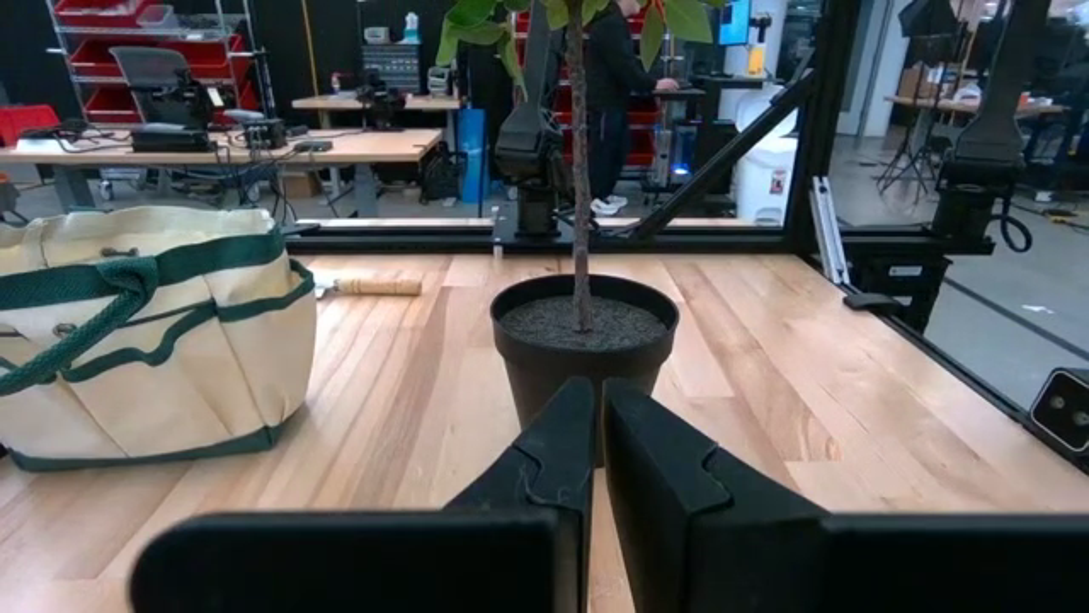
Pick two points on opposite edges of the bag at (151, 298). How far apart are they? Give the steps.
True span ≈ 17.1 cm
Endpoints: (145, 207), (164, 460)
Span in the image = √((164 − 145)² + (460 − 207)²) = 254 px
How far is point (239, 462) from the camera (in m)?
0.36
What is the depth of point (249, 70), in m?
4.28
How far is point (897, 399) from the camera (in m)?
0.44
